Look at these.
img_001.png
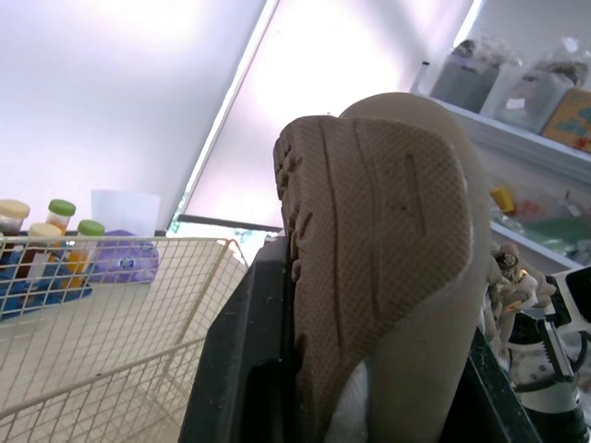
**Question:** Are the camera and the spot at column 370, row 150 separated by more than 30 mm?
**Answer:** Yes.

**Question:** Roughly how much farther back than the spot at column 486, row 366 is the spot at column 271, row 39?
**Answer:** 977 mm.

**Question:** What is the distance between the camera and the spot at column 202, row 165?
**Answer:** 1082 mm.

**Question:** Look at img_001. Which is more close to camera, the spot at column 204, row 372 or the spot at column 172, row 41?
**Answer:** The spot at column 204, row 372.

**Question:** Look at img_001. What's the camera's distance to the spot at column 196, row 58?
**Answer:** 897 mm.

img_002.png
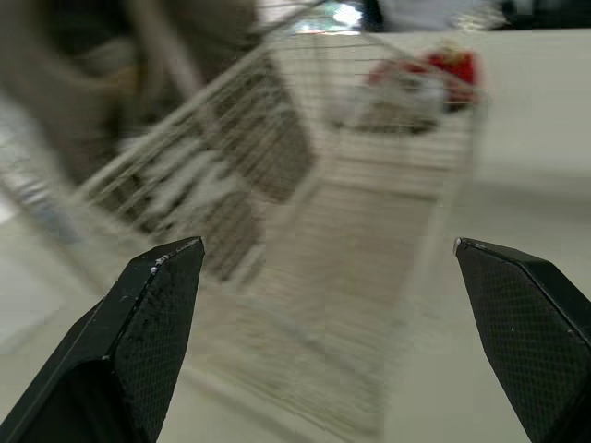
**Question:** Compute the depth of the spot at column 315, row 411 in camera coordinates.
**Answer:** 246 mm.

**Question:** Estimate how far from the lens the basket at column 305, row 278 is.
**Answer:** 332 mm.

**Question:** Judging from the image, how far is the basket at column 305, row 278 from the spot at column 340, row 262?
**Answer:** 36 mm.

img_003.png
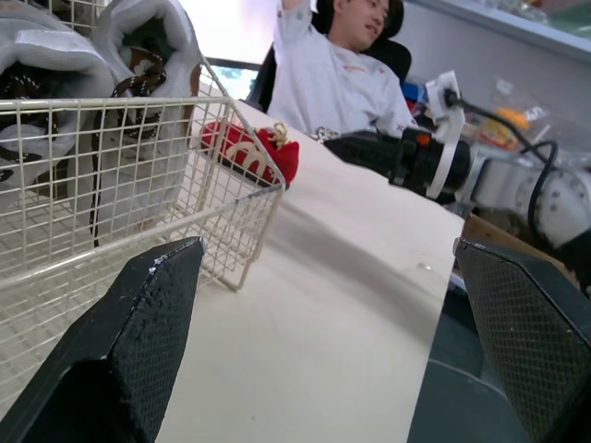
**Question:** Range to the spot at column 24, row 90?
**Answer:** 168 mm.

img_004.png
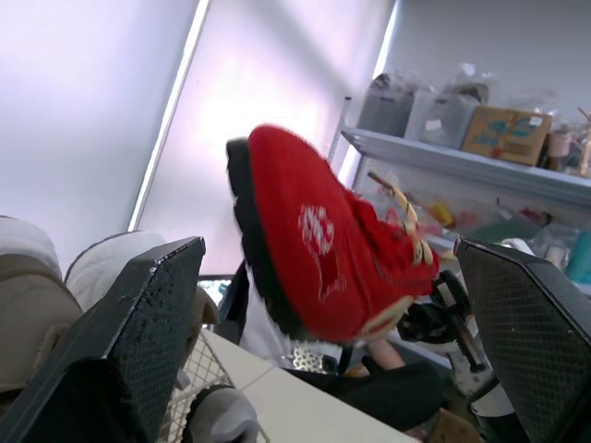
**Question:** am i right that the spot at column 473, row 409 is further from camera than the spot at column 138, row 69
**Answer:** No.

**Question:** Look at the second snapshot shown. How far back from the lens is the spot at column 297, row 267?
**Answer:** 342 mm.

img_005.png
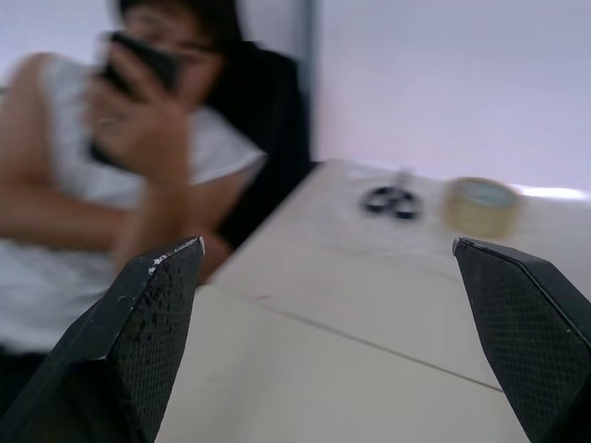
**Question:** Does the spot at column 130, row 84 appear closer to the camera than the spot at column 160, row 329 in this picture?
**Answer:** No.

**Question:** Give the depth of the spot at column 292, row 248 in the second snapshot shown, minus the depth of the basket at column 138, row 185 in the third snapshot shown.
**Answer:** 119 mm.

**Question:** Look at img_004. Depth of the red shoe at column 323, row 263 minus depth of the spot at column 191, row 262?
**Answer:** 47 mm.

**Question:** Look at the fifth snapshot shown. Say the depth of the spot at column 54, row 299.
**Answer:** 525 mm.

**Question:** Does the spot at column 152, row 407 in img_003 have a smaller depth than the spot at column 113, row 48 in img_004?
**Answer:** Yes.

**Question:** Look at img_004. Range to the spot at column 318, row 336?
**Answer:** 150 mm.

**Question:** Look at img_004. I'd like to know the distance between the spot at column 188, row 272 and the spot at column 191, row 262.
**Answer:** 3 mm.

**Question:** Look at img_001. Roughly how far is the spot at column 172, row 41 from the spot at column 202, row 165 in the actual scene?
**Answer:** 356 mm.

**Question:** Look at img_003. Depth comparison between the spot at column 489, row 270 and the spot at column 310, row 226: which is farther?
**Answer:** The spot at column 310, row 226.

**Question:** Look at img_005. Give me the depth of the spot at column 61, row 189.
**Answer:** 527 mm.

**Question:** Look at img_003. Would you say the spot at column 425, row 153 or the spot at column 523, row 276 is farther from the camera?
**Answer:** The spot at column 425, row 153.

